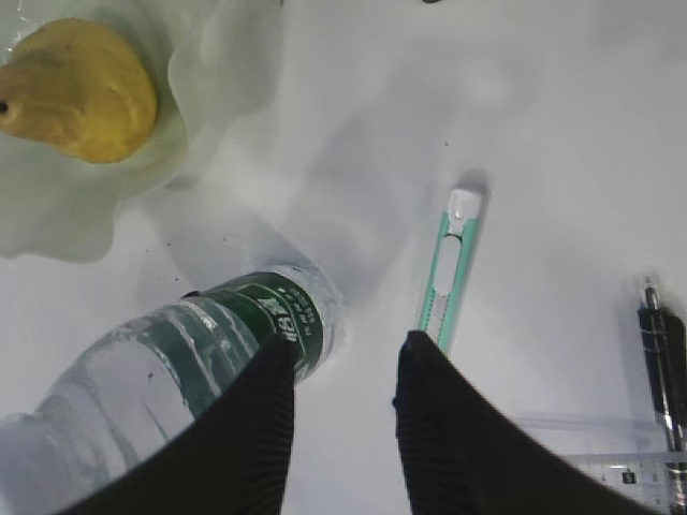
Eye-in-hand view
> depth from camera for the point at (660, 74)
~8.4 in
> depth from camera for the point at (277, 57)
~10.9 in
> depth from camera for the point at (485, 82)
~9.4 in
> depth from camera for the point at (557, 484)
~2.5 in
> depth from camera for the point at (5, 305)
~15.3 in
